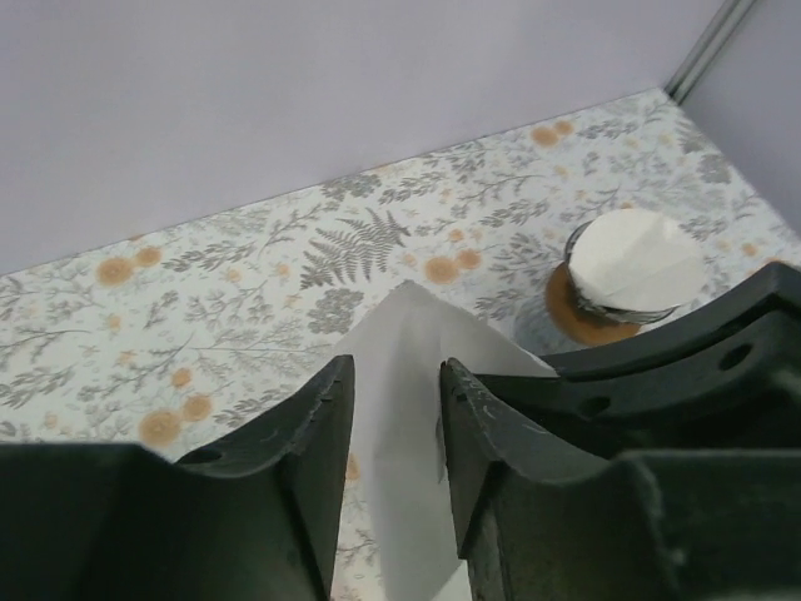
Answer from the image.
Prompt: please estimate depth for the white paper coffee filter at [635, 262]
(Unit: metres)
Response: The camera is 0.412 m from the white paper coffee filter at [635, 262].

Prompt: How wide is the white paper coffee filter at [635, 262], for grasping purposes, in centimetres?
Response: 11.6 cm wide.

